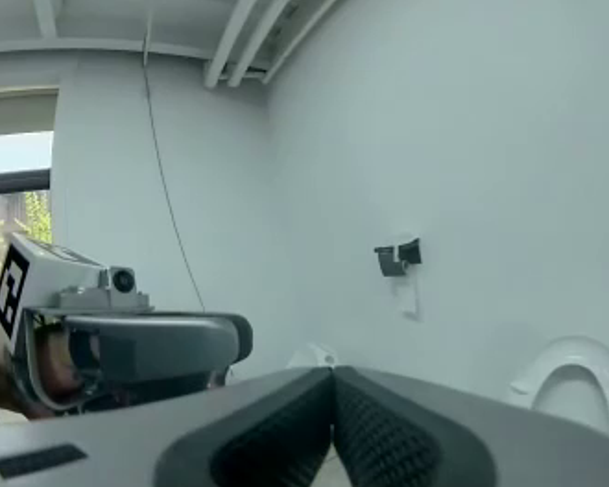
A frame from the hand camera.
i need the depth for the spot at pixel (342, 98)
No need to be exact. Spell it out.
One hundred thirty-five centimetres
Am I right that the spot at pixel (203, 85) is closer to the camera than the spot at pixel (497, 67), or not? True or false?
False
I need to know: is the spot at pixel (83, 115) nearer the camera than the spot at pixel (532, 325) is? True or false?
False
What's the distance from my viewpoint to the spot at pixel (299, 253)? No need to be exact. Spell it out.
One hundred eighty centimetres
